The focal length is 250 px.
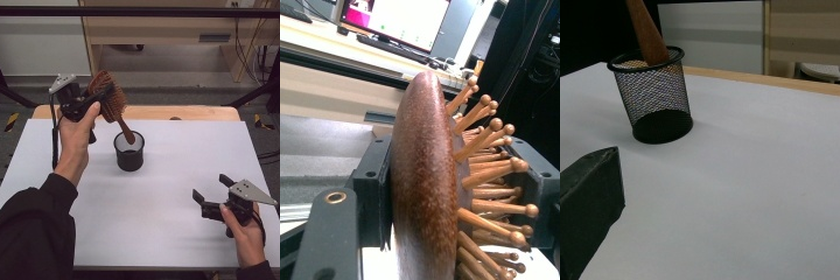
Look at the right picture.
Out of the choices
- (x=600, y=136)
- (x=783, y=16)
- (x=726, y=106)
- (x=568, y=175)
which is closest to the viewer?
(x=568, y=175)

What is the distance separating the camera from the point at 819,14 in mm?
1216

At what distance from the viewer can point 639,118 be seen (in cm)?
30.9

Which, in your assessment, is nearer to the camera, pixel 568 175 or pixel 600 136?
pixel 568 175

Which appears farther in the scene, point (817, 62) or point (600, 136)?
point (817, 62)

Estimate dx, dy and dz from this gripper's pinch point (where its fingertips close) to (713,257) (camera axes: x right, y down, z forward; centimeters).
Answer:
(-0.6, 8.0, 7.5)

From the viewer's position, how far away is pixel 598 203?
79 mm

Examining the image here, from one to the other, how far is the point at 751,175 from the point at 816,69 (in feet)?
6.110

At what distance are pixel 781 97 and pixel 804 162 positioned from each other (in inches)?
6.44

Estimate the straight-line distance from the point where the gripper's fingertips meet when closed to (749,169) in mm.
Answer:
156

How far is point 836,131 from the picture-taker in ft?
0.974

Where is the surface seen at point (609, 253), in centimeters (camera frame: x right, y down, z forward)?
(-7.0, 8.8, 20.1)

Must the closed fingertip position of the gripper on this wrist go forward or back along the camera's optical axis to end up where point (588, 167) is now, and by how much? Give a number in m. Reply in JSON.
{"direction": "back", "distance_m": 0.033}

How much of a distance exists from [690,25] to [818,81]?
3.384ft

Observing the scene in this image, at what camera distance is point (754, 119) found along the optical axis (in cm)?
34.5

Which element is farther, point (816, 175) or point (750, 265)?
point (816, 175)

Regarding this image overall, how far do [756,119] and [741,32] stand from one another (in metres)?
1.287

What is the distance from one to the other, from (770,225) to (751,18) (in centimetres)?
142.7

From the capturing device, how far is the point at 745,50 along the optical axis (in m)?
1.516

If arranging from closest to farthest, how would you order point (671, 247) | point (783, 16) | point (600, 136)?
1. point (671, 247)
2. point (600, 136)
3. point (783, 16)

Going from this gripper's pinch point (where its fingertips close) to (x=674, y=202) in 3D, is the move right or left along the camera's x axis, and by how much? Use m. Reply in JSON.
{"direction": "left", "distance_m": 0.039}

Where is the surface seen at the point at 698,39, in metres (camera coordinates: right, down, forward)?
(-0.009, -0.660, 1.658)

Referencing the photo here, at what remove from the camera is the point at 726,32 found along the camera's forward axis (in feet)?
4.995

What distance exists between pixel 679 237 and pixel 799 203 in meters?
0.106

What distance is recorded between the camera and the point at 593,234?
77mm

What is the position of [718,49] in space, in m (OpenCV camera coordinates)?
(0.118, -0.578, 1.616)

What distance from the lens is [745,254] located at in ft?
0.602
